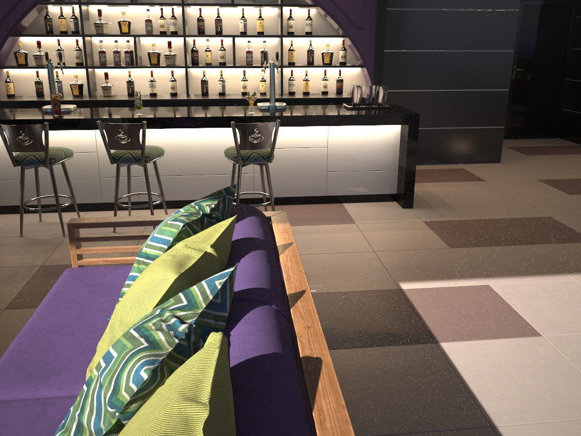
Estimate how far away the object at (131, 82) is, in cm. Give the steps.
Opposite edges: (129, 70), (131, 96)
Actual size ≈ 30.4 cm
Size in pixels = √((131 − 129)² + (96 − 70)²) = 26 px
Focal length ≈ 500 px
Depth = focal length × actual size ÷ size in pixels = 500 × 30.4 ÷ 26 = 584.6 cm
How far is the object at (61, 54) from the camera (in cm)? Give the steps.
Opposite edges: (57, 38), (60, 64)
Actual size ≈ 29.0 cm
Size in pixels = √((60 − 57)² + (64 − 38)²) = 26 px
Depth = focal length × actual size ÷ size in pixels = 500 × 29.0 ÷ 26 = 557.7 cm
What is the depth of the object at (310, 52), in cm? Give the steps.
Opposite edges: (310, 39), (310, 65)
Actual size ≈ 30.4 cm
Size in pixels = 65 − 39 = 26 px
Depth = focal length × actual size ÷ size in pixels = 500 × 30.4 ÷ 26 = 584.6 cm
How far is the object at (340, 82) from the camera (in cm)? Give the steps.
Opposite edges: (340, 69), (339, 95)
Actual size ≈ 30.7 cm
Size in pixels = √((340 − 339)² + (95 − 69)²) = 26 px
Depth = focal length × actual size ÷ size in pixels = 500 × 30.7 ÷ 26 = 590.4 cm
